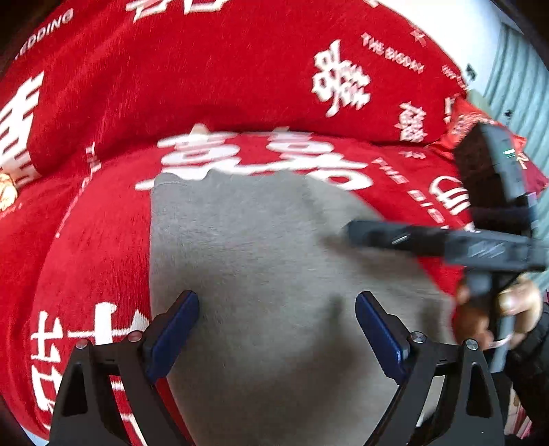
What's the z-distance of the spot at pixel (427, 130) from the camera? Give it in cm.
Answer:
~57.5 cm.
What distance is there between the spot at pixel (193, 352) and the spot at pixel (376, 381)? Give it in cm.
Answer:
~11.4 cm.
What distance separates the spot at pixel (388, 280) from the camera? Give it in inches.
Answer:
~5.7 in.
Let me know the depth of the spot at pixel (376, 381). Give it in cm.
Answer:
~9.9 cm.
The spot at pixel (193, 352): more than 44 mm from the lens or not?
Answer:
Yes.
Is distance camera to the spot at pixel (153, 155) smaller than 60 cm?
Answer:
Yes.
